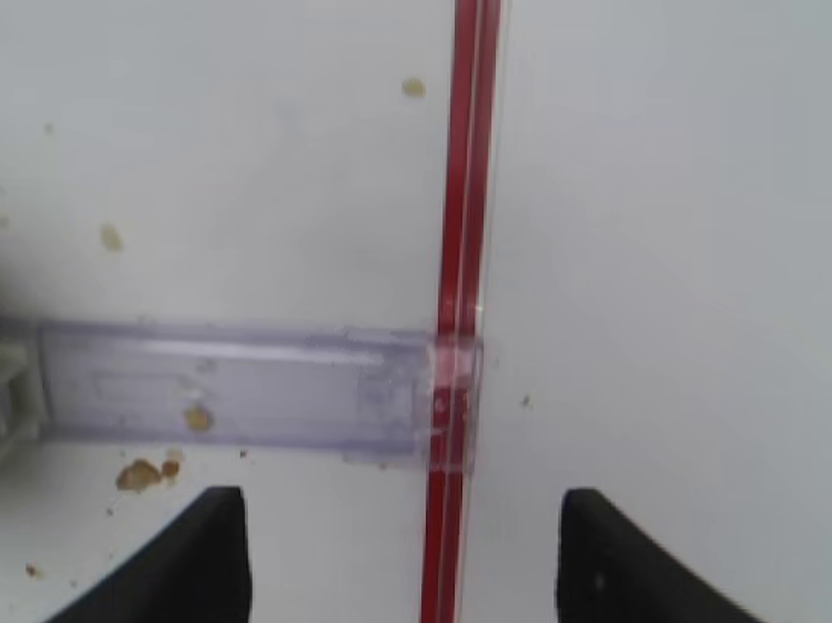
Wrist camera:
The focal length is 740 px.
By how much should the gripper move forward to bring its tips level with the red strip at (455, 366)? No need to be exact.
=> 3 inches
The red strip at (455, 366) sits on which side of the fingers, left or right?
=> Right
